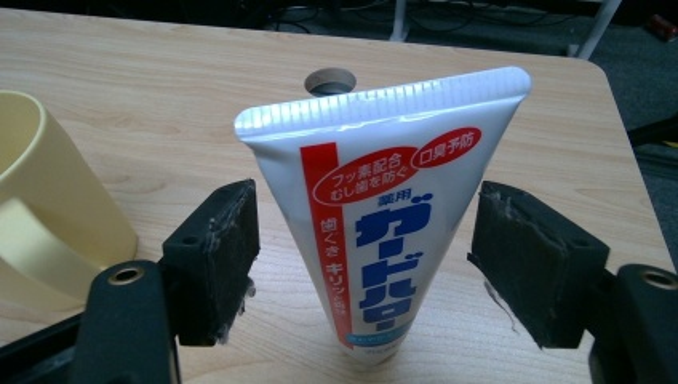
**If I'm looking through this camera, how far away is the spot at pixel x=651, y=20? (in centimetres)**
150.5 cm

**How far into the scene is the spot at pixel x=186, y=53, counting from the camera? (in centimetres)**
38.3 cm

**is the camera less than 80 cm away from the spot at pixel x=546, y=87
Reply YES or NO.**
YES

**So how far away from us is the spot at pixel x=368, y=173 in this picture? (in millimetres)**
77 mm

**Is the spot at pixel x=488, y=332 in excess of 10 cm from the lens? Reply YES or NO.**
YES

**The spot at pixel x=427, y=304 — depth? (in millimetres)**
198 mm

